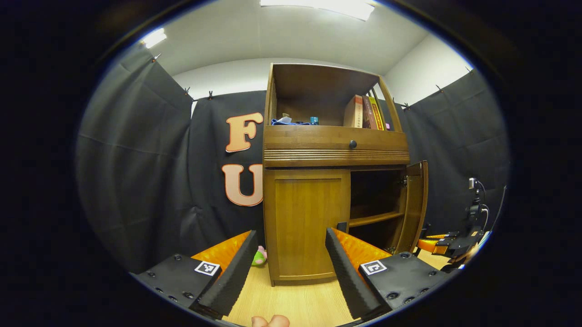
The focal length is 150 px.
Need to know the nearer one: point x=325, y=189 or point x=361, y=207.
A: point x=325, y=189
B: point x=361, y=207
A
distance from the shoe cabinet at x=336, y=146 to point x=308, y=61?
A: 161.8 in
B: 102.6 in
B
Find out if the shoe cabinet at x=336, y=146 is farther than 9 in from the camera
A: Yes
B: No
A
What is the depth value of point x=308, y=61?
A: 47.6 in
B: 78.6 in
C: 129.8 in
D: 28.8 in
B
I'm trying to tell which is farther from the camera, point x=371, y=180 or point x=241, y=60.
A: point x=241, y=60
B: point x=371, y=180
A
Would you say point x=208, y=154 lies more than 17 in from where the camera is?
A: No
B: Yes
B
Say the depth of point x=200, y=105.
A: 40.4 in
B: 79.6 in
A
